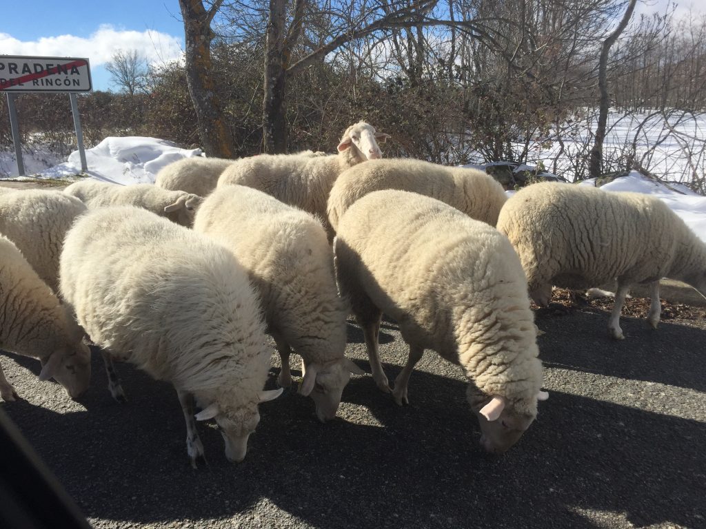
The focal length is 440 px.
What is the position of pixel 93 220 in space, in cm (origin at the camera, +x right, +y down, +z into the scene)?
(-188, -32, 321)

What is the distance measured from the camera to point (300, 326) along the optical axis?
2.88m

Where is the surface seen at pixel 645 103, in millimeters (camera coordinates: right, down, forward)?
(5332, -2933, 8086)

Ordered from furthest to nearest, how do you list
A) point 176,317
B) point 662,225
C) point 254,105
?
point 254,105, point 662,225, point 176,317

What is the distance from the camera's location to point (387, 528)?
2.17m

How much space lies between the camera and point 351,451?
272 centimetres

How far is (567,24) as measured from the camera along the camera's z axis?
26.2ft

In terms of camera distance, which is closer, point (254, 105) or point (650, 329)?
point (650, 329)

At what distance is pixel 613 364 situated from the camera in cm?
368

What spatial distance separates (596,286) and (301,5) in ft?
20.1

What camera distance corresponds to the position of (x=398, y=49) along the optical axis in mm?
8367

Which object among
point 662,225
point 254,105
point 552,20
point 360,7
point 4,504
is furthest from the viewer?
point 254,105

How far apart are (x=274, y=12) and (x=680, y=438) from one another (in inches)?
289

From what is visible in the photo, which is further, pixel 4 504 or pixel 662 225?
pixel 662 225

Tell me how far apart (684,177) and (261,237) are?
8318 millimetres

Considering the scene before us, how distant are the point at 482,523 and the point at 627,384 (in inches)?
75.3

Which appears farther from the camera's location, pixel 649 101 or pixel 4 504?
pixel 649 101

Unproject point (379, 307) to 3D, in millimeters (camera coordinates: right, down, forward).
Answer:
(191, 310, 3189)

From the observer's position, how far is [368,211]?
3418mm

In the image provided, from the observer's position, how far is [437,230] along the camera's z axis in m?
2.90

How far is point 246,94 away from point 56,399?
9357 mm

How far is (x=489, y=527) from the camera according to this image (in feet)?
7.16

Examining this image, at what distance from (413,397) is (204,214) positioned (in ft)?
7.56
